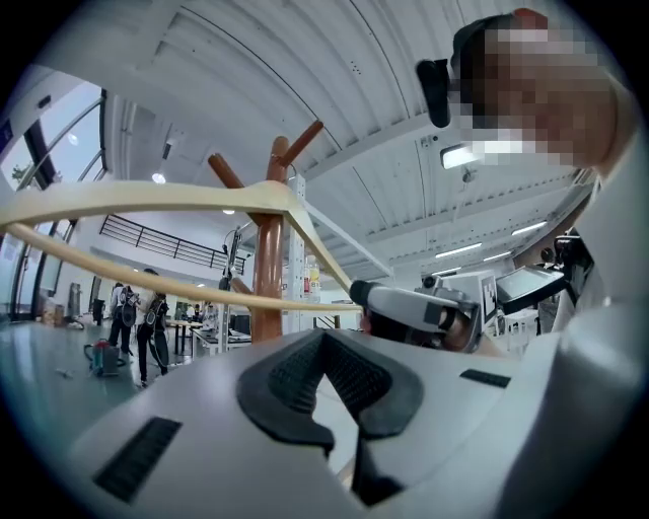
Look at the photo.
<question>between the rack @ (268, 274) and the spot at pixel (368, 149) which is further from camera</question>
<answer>The spot at pixel (368, 149)</answer>
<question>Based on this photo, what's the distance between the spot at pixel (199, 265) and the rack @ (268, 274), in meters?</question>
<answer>5.212 m</answer>
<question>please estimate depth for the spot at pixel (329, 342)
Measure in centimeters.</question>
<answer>10.1 cm</answer>
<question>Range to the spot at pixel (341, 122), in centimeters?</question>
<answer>107.7 cm</answer>
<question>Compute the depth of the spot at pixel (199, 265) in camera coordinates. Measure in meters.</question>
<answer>3.831 m</answer>
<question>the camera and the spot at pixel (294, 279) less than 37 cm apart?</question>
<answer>No</answer>
